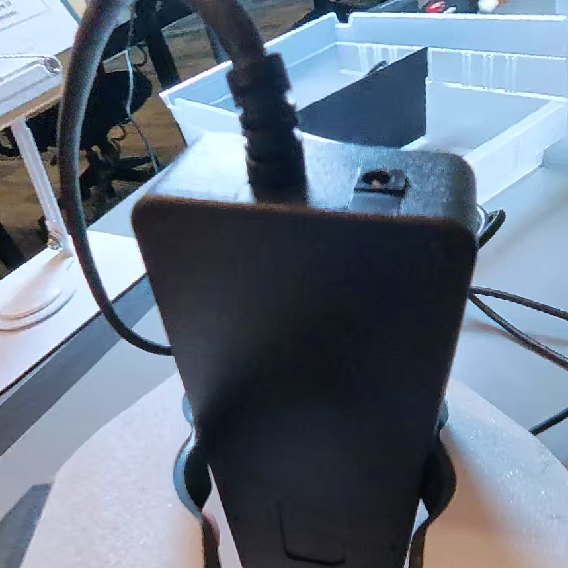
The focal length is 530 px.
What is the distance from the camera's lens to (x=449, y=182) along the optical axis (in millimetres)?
75

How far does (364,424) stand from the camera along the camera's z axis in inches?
3.49

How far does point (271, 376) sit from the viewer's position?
0.287 ft

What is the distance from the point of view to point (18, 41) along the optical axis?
1.527 ft

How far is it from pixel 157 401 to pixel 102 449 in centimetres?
1.8

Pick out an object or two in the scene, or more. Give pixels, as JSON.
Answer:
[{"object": "clear tray", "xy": [376, 84]}]

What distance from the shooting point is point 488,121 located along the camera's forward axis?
0.514 metres

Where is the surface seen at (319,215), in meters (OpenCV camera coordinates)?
(0.005, -0.007, 0.071)

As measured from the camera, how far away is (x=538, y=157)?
1.529 feet

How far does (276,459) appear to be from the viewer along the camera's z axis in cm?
9.9

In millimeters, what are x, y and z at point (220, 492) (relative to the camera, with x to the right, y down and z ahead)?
(-14, 47, 111)

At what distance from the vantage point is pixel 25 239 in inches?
104.92
